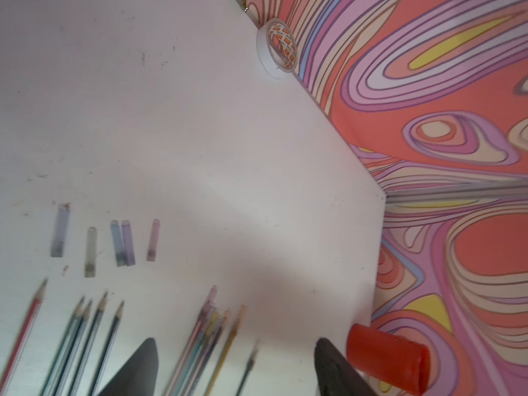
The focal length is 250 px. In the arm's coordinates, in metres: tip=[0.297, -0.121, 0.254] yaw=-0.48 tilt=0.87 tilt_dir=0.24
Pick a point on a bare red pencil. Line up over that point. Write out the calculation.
Bare red pencil: at (4, 377)
Spot straight below the gripper: (93, 273)
Error right in the image: about -0.069 m
Error up in the image: about -0.083 m
Image right, in the arm's axes = (cos(yaw), sin(yaw)) = (cos(-0.48), sin(-0.48)) = (0.887, -0.462)
Image up, in the arm's axes = (-sin(yaw), cos(yaw)) = (0.462, 0.887)
Move = error right * image right + error up * image up = -0.069 * (0.887, -0.462) + (-0.083) * (0.462, 0.887) = (-0.100, -0.042) m
Target = tip + move = (0.297, -0.121) + (-0.100, -0.042) = (0.197, -0.163) m
Distance to move = sqrt((-0.100)^2 + (-0.042)^2) = 0.108 m
Already lined up (within 0.02 m)? 0.108 >= 0.02, so no
